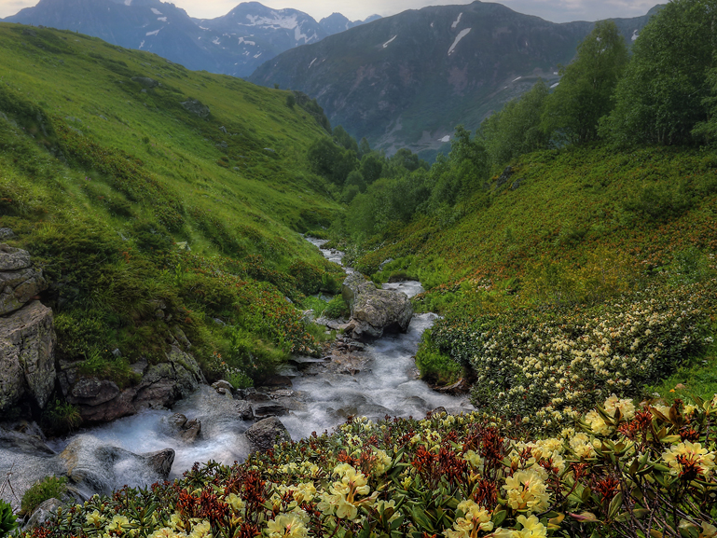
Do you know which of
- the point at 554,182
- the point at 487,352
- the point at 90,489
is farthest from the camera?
the point at 554,182

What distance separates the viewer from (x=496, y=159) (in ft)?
164

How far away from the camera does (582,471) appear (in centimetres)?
378

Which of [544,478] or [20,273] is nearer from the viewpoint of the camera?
[544,478]

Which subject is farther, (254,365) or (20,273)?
(254,365)

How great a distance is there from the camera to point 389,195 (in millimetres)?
50289

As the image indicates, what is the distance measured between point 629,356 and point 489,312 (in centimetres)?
952

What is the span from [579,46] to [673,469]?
51218 mm

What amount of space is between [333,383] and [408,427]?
977cm

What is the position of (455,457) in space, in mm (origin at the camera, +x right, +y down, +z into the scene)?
(740, 1550, 3925)

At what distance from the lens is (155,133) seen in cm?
5599

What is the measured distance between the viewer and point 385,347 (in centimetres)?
2407

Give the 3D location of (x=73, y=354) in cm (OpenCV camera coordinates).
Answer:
(-968, 289, 1417)

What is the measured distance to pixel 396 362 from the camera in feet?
73.5

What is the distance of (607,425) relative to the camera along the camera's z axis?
4151 millimetres

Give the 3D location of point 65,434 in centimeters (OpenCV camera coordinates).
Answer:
(-910, 509, 1292)

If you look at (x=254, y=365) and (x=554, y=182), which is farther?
(x=554, y=182)

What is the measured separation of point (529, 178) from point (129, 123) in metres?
43.1

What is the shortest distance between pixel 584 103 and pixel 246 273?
3281cm

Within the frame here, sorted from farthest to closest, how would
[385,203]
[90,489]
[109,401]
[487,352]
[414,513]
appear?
[385,203]
[487,352]
[109,401]
[90,489]
[414,513]

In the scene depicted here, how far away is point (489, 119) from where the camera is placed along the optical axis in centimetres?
6201

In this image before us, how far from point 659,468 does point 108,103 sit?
68767mm

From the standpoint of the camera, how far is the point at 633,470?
3.44 metres
